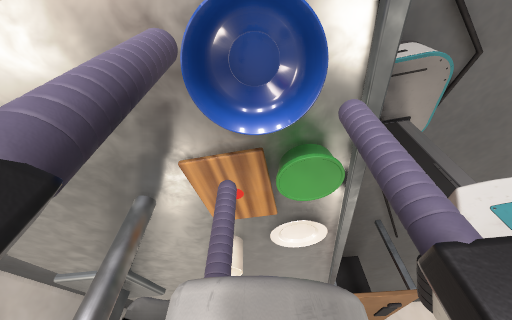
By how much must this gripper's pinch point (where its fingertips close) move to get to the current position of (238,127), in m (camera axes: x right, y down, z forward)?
(-0.022, -0.022, 0.150)

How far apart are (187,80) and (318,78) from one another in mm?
160

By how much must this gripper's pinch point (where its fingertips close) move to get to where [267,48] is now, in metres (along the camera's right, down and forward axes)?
(0.020, -0.124, 0.125)

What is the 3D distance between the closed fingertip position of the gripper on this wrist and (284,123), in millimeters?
153

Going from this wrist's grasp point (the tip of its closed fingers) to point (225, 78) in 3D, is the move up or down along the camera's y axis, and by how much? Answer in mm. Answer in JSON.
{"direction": "up", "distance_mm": 92}

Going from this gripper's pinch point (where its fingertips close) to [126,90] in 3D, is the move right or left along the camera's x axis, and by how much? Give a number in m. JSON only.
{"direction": "left", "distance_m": 0.035}

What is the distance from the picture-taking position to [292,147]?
393 millimetres

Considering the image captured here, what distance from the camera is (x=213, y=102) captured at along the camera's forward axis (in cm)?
28.0

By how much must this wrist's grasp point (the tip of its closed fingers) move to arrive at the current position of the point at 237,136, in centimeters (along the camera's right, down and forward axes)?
(-3.1, -1.9, 23.3)

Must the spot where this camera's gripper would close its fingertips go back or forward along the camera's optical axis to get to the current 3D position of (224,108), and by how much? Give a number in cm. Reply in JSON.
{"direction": "forward", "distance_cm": 15.3}

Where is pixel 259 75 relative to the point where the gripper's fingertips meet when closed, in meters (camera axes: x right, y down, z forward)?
(0.009, -0.098, 0.149)

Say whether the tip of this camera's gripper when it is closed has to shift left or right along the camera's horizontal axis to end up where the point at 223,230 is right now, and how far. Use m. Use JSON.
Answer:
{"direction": "left", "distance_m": 0.019}

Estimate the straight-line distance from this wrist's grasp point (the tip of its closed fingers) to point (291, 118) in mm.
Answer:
154

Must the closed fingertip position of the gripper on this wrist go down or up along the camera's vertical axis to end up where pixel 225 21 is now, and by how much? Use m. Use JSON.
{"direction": "up", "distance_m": 0.139}

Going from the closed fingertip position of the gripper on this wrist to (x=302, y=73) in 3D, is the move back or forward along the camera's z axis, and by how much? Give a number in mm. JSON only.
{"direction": "forward", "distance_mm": 131}

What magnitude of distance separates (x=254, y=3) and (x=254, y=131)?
0.492 ft

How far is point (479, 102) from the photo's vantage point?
4.055ft

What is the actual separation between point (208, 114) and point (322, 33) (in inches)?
6.42

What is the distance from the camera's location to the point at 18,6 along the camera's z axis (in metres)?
0.234

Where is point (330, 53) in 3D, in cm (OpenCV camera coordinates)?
(10.5, -15.0, 27.6)
